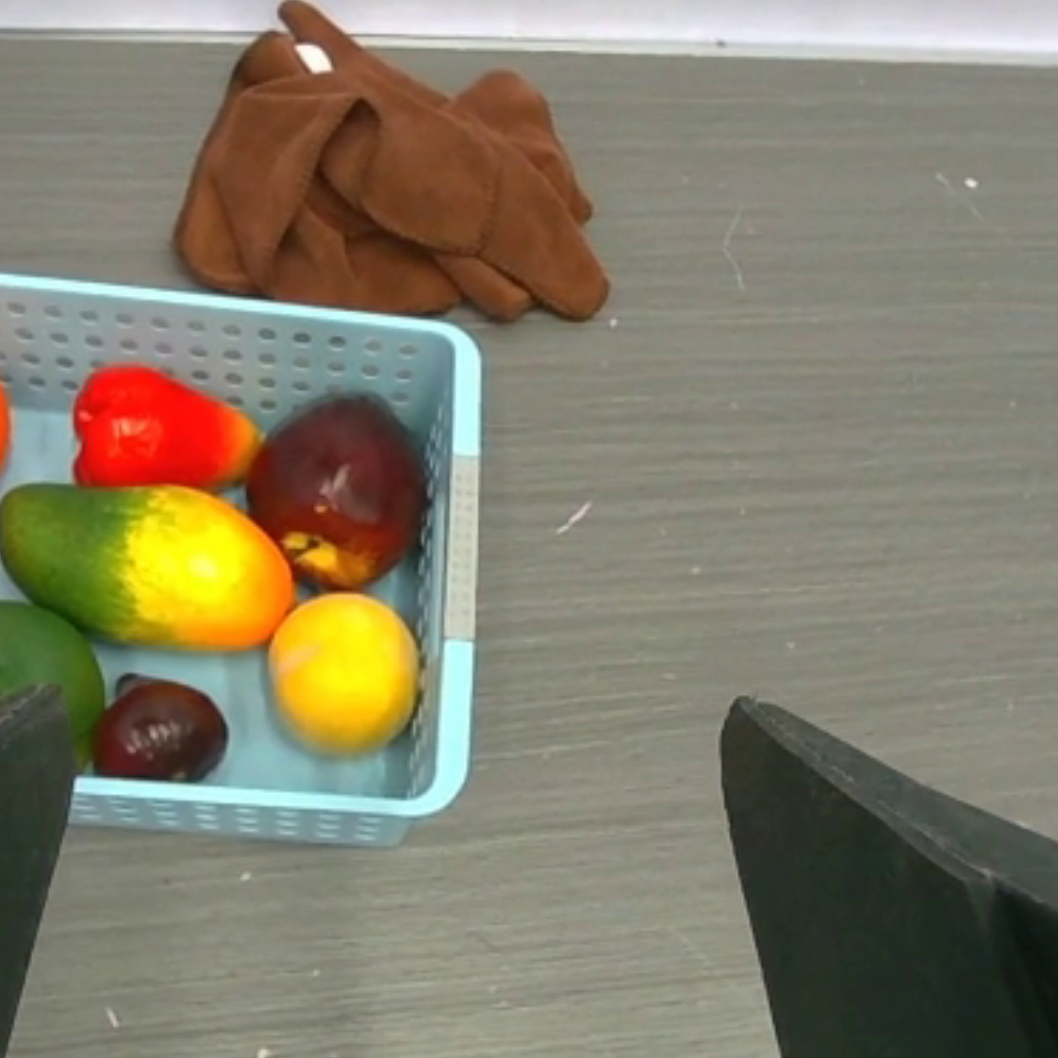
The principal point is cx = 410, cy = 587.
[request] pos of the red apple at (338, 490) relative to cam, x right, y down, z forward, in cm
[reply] (-2.9, -3.8, 43.4)
